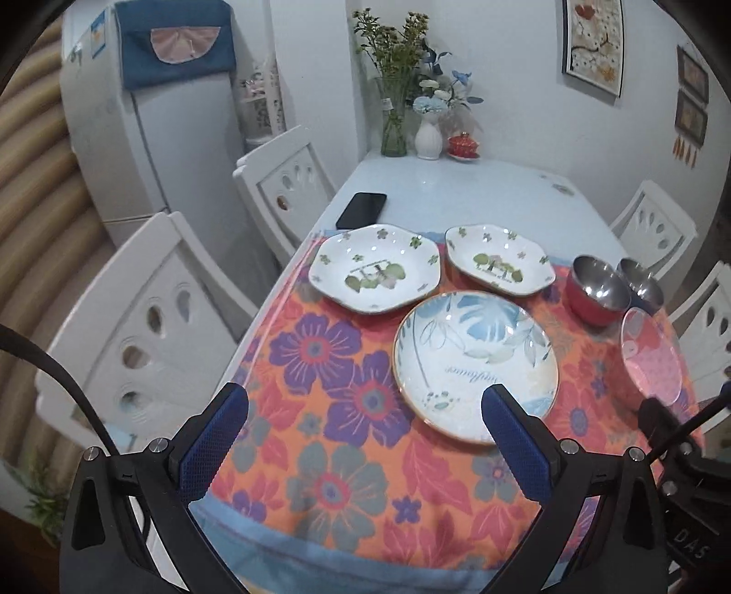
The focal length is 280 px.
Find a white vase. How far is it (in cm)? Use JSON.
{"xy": [427, 141], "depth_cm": 78.4}
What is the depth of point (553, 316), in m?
0.350
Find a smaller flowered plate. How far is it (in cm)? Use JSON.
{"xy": [377, 269], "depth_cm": 42.8}
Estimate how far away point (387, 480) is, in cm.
23.0
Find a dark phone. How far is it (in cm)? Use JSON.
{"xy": [364, 209], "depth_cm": 58.0}
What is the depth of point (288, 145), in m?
0.598
